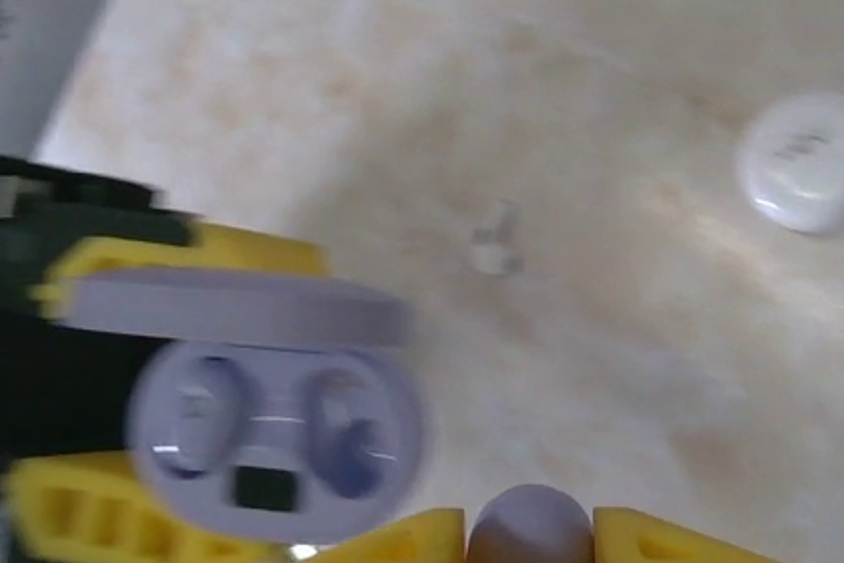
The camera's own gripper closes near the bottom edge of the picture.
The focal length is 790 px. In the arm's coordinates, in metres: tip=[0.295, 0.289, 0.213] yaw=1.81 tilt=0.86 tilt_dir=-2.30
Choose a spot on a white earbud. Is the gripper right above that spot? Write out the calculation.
White earbud: pixel (531, 557)
Going straight down, the gripper lands at: (530, 548)
Error right in the picture ≈ 0.003 m
Error up in the picture ≈ 0.000 m
Picture right, in the arm's axes = (cos(yaw), sin(yaw)) = (cos(1.81), sin(1.81)) = (-0.237, 0.972)
Picture up, in the arm's axes = (-sin(yaw), cos(yaw)) = (-0.972, -0.237)
Move = error right · picture right + error up · picture up = 0.003 · (-0.237, 0.972) + 0.000 · (-0.972, -0.237) = (-0.001, 0.003) m
Goal = tip + move = (0.295, 0.289) + (-0.001, 0.003) = (0.294, 0.292) m
Distance to move = √((-0.001)² + 0.003²) = 0.003 m
Lined up (within 0.02 m)? 0.003 < 0.02, so yes
